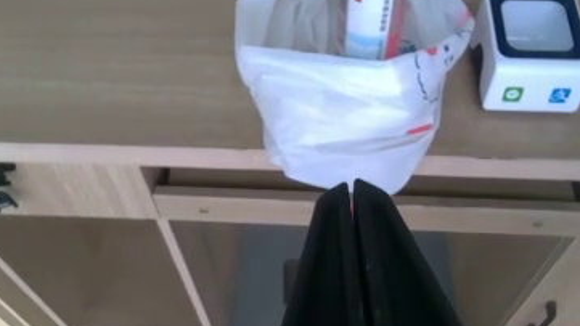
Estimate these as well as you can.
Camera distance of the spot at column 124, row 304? 0.985 m.
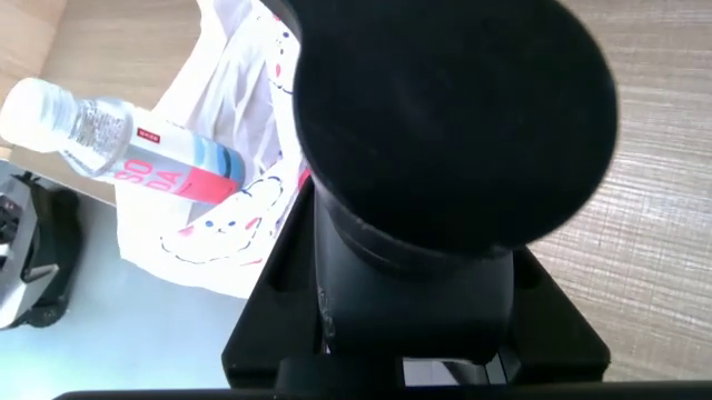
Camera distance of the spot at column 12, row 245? 1.421 m.
